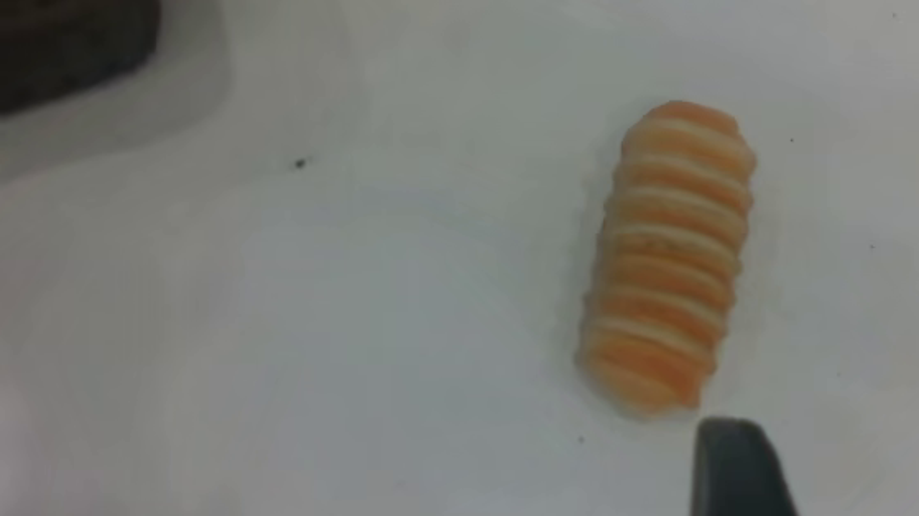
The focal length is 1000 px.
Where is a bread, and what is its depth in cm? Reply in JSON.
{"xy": [661, 299], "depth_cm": 41.3}
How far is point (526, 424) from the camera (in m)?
0.431
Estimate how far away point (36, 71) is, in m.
0.469
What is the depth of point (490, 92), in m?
0.503
